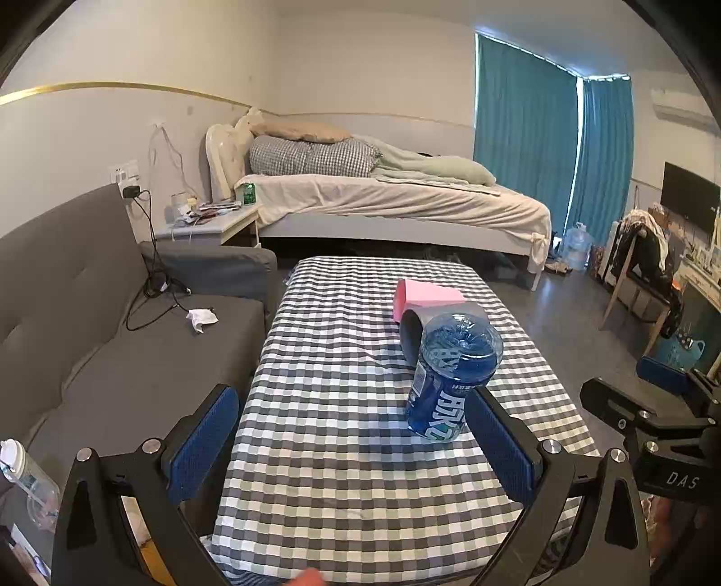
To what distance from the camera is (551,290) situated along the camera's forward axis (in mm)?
1639

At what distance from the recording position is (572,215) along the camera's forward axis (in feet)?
8.464

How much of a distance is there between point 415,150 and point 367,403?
2891 mm

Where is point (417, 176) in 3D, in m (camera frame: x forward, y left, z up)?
(1.718, -0.467, 0.915)

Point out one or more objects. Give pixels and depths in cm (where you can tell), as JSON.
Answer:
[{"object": "blue bottle", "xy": [449, 384], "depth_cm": 19.5}, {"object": "grey sofa", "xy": [89, 342]}]

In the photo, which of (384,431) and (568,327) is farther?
(568,327)

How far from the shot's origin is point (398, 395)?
286 mm

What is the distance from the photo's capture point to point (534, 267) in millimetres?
1476

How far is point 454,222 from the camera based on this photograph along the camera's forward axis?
143.3 centimetres

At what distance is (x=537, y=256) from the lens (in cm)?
143.8

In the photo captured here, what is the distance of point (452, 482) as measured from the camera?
7.71 inches

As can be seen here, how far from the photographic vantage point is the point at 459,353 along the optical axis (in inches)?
7.81

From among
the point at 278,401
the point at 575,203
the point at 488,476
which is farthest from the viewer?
the point at 575,203

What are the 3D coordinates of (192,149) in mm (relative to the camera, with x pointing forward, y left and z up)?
(1133, 847, 854)

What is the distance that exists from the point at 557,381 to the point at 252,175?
1.740 m

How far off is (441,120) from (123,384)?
10.447 feet

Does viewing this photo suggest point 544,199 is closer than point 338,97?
No

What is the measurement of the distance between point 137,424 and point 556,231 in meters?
4.123
